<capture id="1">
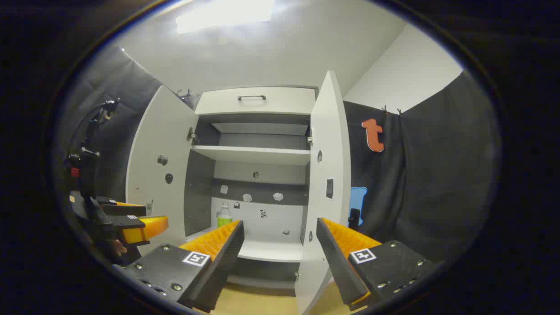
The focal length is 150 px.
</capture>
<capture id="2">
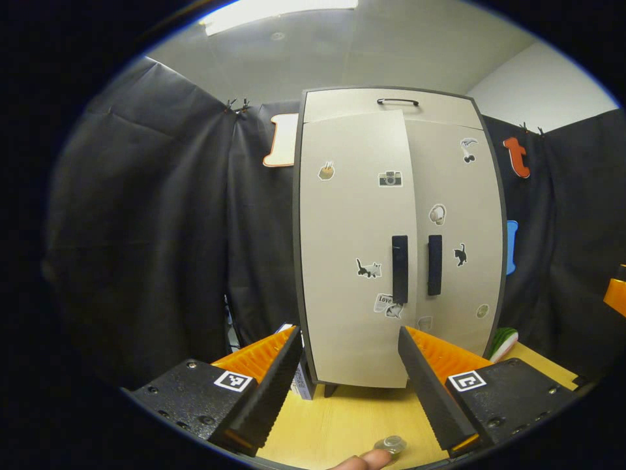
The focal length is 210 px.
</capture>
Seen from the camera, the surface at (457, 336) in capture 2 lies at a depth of 0.331 metres.
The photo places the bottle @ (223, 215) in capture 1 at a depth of 0.508 metres.
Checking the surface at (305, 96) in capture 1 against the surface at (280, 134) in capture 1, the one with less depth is the surface at (305, 96) in capture 1.
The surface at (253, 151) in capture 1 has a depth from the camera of 0.519 metres.
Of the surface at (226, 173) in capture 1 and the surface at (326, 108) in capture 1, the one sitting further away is the surface at (226, 173) in capture 1.
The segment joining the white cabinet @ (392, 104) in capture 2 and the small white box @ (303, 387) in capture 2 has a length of 0.938 metres.
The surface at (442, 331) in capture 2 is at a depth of 0.337 metres.
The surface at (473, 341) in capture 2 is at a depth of 0.325 metres.
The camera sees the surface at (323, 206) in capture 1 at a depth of 0.293 metres.
